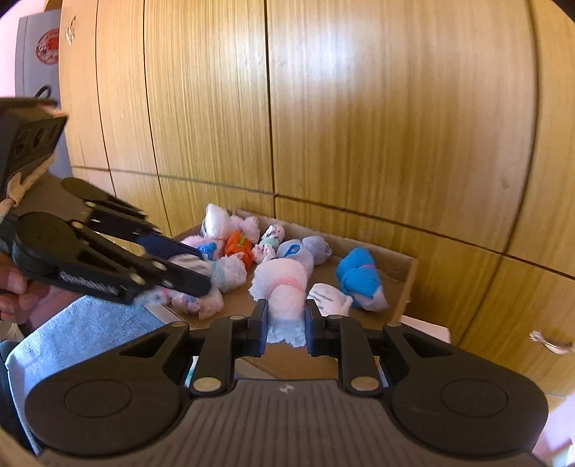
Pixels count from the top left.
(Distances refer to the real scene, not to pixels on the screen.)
The point at (207, 154) and the point at (126, 348) are 41.1 centimeters apart.
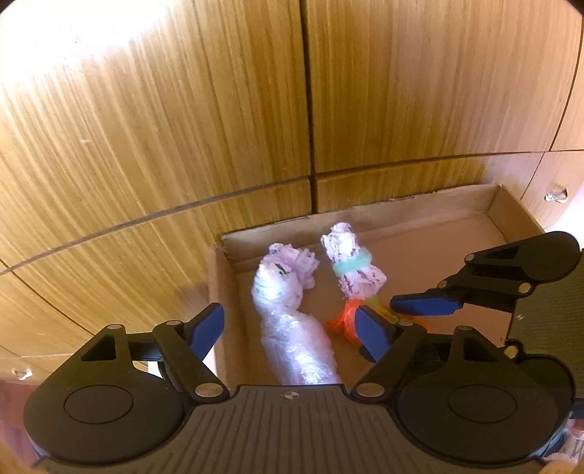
The point at (154, 162) and the point at (120, 212) are 5.5 centimeters apart.
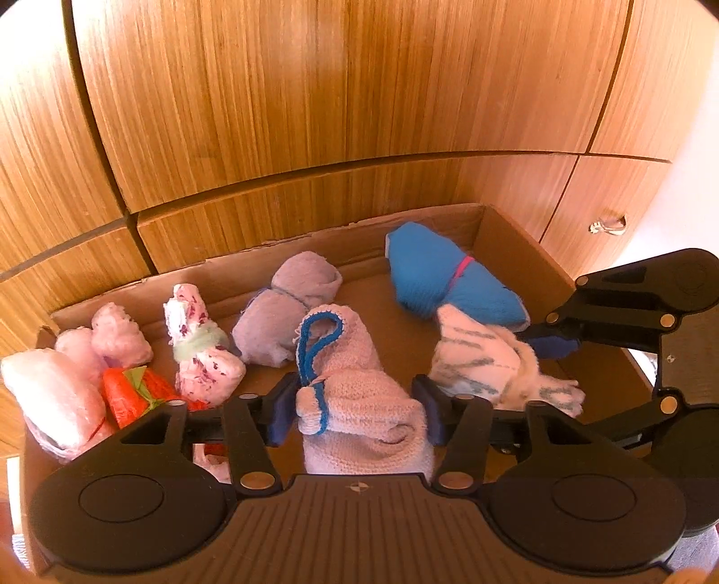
The point at (106, 272) and the point at (168, 254) are 4.3 centimeters apart.
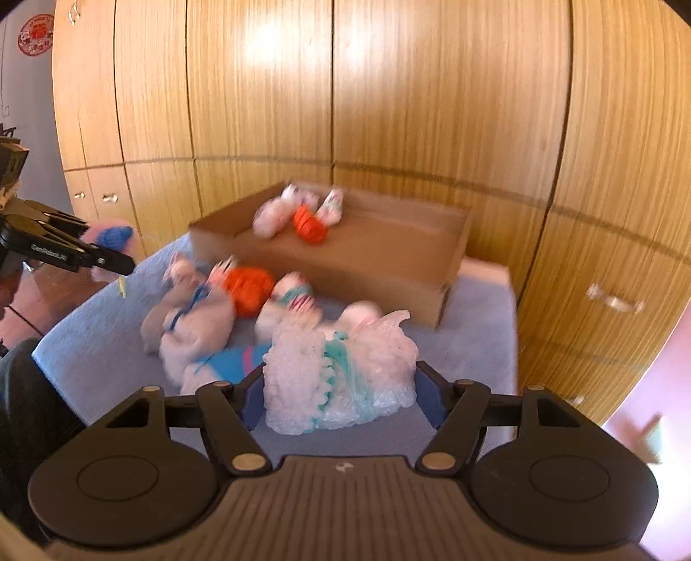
The point at (81, 338) and the point at (592, 291) are 73.7 centimeters apart.
